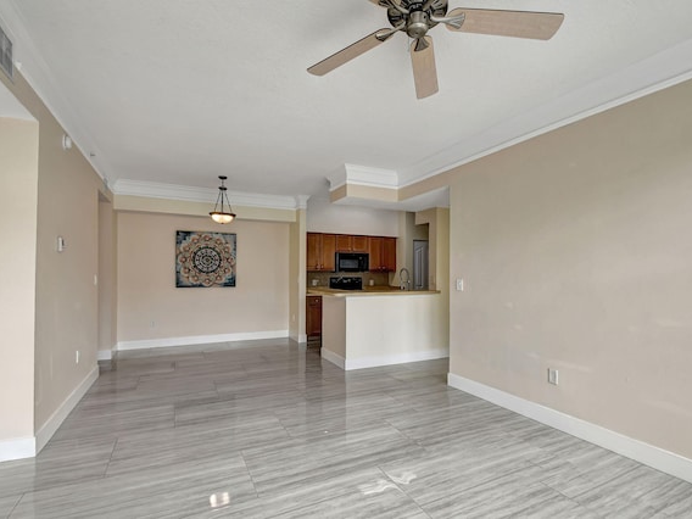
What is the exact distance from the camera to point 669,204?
2268 millimetres

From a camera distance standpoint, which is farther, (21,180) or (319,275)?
(319,275)

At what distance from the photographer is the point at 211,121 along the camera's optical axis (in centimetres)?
321

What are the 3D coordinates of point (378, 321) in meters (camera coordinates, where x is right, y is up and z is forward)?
(0.44, -0.84, 4.82)

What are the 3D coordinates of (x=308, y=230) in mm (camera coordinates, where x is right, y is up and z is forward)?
(-764, 583, 7235)

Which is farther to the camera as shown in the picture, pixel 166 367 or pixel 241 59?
pixel 166 367

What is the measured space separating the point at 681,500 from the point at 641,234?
158cm

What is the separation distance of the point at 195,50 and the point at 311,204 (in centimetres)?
506

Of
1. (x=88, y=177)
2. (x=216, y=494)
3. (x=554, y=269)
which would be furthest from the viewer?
(x=88, y=177)

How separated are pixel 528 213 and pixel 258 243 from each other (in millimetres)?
4799

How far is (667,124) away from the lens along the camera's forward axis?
7.49 feet

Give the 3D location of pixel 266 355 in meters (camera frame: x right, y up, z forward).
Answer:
(-1.22, -1.46, 5.39)

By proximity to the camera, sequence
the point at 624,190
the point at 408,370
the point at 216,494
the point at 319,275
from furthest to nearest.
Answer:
the point at 319,275, the point at 408,370, the point at 624,190, the point at 216,494

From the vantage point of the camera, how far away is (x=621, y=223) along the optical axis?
8.22ft

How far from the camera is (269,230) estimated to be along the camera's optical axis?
6.78 m

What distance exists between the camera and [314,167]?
4.66m

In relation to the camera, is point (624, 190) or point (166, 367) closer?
point (624, 190)

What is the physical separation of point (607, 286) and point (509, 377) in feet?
3.97

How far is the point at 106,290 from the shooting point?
5044 mm

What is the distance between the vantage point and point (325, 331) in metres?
5.30

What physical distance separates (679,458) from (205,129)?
441 cm

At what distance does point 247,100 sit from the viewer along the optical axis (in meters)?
2.83

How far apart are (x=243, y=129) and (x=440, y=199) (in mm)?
2725
